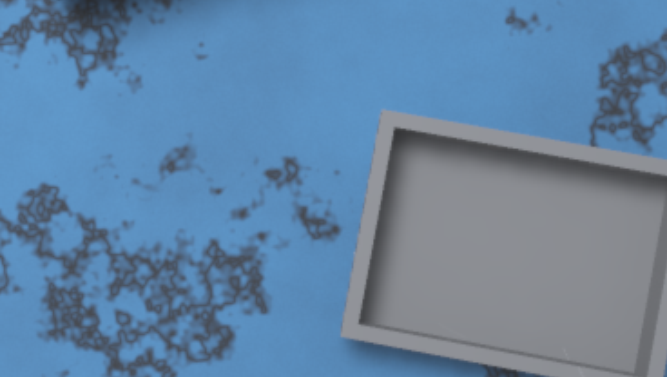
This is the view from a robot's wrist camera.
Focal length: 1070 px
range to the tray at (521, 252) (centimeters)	32
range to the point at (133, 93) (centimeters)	32
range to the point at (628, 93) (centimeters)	32
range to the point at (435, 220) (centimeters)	32
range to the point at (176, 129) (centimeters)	32
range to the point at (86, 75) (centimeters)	32
